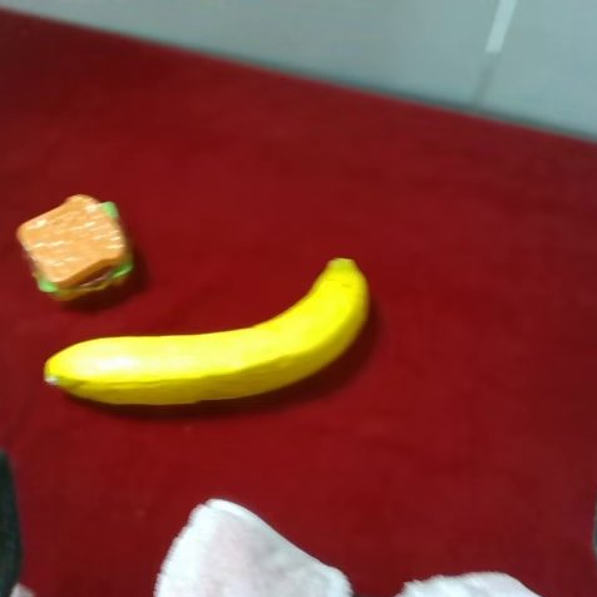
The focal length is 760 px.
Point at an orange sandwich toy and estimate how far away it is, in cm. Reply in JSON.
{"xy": [74, 245], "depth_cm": 44.7}
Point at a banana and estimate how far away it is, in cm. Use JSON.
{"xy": [220, 351], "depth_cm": 40.7}
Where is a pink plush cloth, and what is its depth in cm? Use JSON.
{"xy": [243, 557], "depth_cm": 31.5}
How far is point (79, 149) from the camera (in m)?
0.516
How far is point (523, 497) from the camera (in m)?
0.416
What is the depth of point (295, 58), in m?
0.566
